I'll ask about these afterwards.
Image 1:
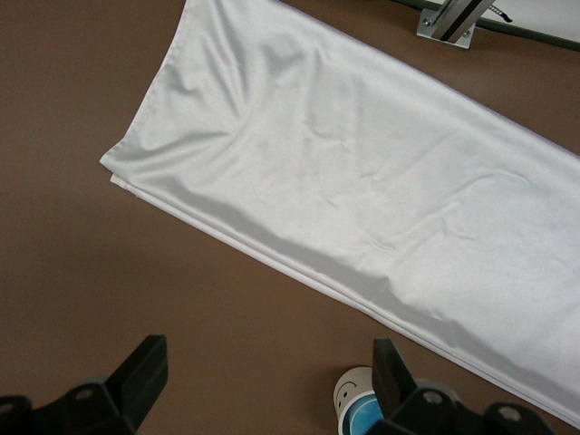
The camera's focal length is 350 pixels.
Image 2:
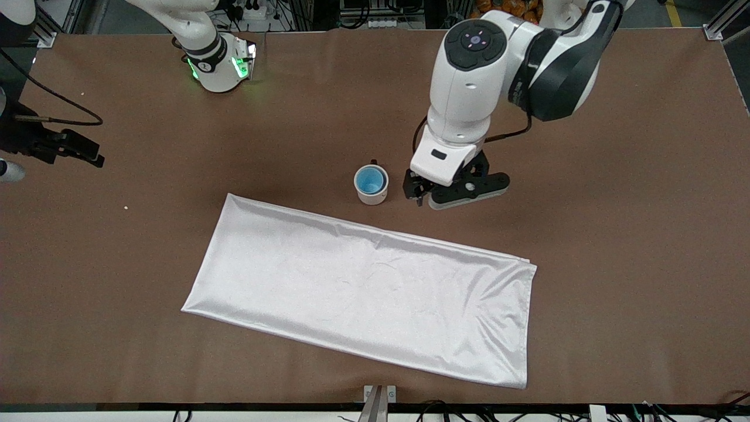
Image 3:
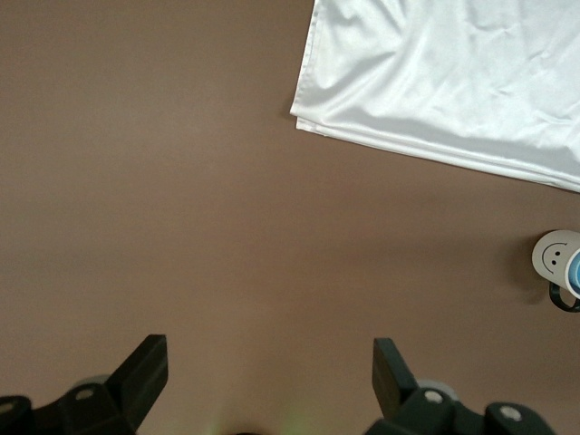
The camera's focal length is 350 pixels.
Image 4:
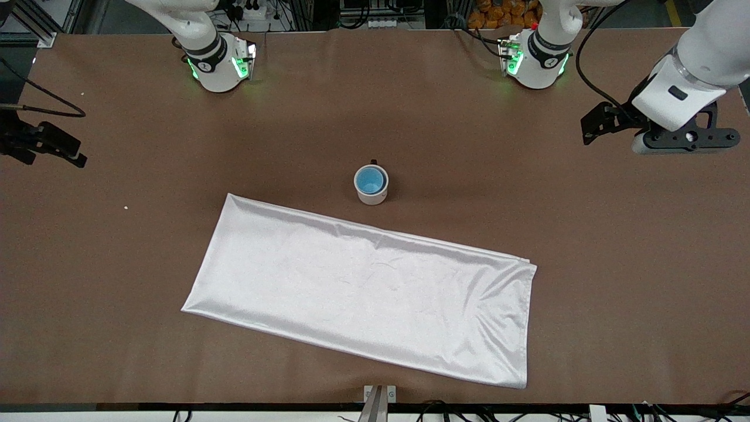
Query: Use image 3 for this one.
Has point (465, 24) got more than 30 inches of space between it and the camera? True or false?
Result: False.
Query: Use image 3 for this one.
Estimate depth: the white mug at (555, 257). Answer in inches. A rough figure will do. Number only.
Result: 21
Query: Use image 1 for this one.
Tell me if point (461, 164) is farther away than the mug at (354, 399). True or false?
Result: True.
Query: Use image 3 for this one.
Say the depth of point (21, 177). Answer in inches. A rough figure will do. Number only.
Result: 23
